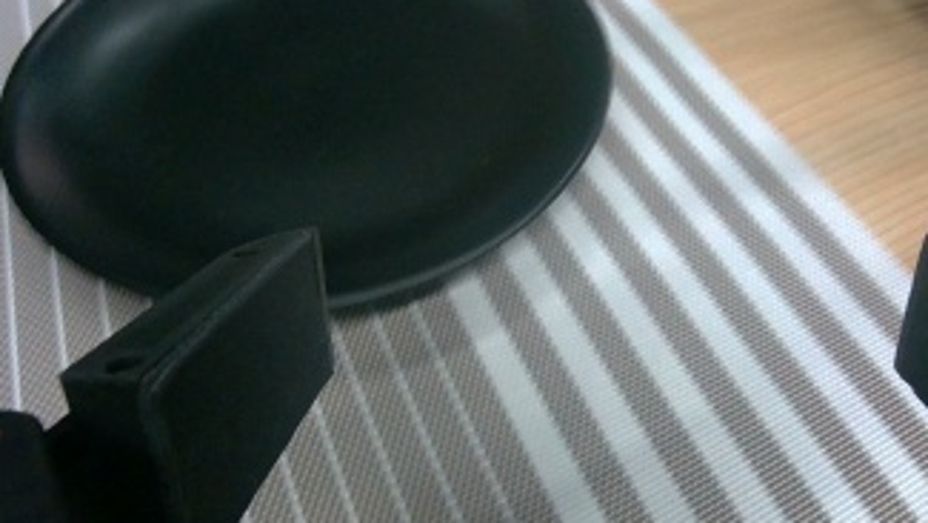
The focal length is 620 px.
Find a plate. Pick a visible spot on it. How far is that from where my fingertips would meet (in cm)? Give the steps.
Where the fingertips would meet: pixel (609, 276), depth ~ 11.4 cm
Plate: pixel (306, 78), depth ~ 25.0 cm
Ahead = object depth - fingertip depth = 25.0 - 11.4 = 13.6 cm
Right of the fingertips ~ -11.1 cm
Down from the fingertips ~ -7.1 cm
Total distance = sqrt(ahead**2 + right**2 + down**2) = sqrt(13.6**2 + (-11.1)**2 + (-7.1)**2) = 18.9 cm
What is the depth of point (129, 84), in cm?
23.8
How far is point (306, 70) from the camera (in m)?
0.252
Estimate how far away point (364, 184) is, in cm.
22.3
